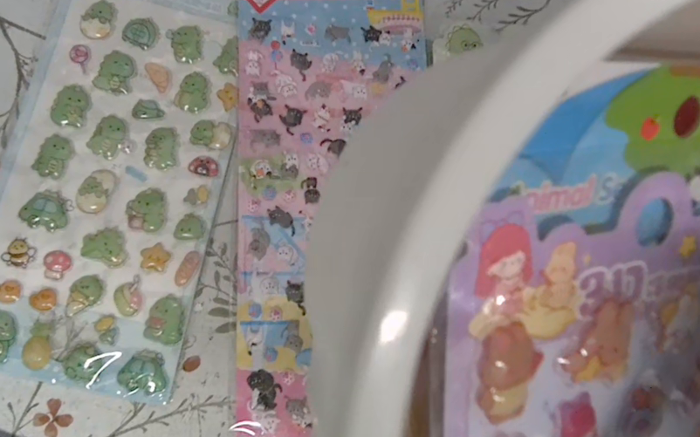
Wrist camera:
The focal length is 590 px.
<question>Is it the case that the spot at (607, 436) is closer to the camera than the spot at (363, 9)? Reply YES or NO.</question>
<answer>YES</answer>
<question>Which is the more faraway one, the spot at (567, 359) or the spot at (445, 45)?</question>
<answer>spot at (445, 45)</answer>
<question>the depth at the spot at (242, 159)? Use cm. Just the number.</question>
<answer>27.2</answer>
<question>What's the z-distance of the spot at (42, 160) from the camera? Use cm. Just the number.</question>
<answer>25.9</answer>
